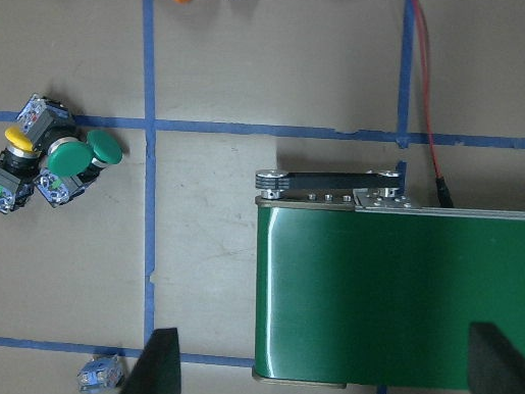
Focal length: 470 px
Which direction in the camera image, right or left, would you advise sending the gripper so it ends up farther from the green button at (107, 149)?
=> Right.
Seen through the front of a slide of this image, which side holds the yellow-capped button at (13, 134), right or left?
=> Left.
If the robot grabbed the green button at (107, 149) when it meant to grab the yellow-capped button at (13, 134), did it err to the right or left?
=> Right.
